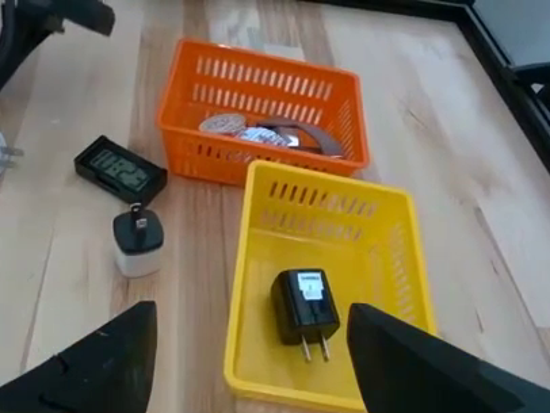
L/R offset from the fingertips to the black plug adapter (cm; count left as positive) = -4.4
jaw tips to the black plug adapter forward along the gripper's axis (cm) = 13.8
